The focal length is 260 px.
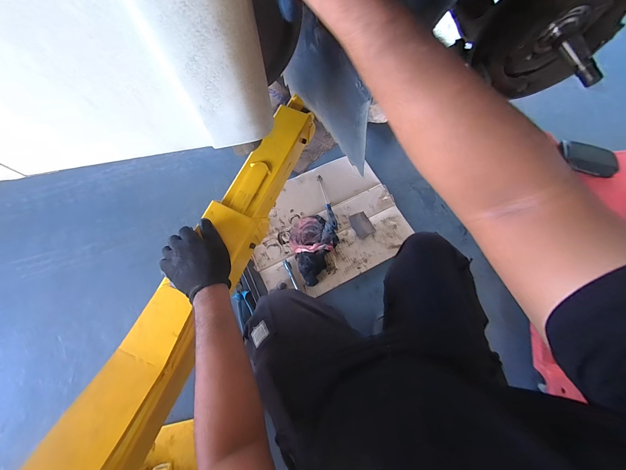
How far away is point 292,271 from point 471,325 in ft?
1.789

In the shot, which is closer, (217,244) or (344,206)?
(217,244)

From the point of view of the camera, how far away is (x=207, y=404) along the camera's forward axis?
1.153 feet

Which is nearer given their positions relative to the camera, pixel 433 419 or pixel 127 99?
pixel 127 99

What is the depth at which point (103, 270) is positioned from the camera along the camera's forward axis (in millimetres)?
892

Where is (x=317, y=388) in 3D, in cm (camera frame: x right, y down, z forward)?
(1.0, 32.5, 55.6)

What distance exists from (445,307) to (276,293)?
0.389 m

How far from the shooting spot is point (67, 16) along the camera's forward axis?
0.193 meters

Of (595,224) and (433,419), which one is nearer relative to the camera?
(595,224)

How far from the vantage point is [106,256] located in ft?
2.987

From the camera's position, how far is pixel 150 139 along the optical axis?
33.8 cm

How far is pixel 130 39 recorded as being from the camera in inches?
8.56

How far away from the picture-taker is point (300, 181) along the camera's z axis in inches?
39.99

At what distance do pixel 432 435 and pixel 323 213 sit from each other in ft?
2.272

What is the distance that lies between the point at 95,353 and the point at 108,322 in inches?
3.82

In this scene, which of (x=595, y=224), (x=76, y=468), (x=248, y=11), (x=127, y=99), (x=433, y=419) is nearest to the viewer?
(x=595, y=224)

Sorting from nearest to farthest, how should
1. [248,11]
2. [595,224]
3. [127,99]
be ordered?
[595,224]
[248,11]
[127,99]

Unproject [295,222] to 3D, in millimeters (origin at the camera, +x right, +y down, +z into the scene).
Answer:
(-66, -44, 970)

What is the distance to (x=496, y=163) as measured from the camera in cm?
21.7

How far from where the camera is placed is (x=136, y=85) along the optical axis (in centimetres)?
25.9

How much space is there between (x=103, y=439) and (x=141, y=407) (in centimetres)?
4.9

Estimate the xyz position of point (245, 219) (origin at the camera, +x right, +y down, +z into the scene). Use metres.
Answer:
(-0.132, -0.031, 0.519)

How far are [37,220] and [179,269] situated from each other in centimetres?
93.5
